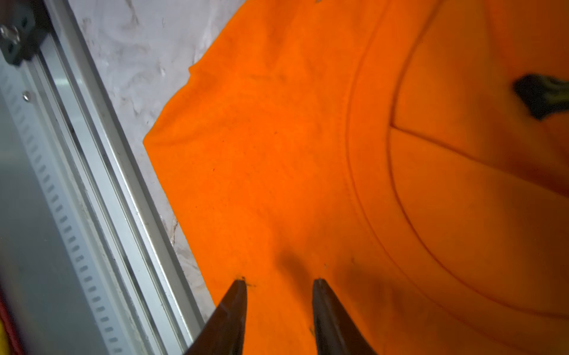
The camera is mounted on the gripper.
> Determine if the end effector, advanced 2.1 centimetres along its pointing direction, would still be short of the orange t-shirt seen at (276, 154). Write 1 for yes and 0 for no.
1
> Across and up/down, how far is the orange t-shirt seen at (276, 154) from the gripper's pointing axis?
0.3 centimetres to the left, 4.7 centimetres up
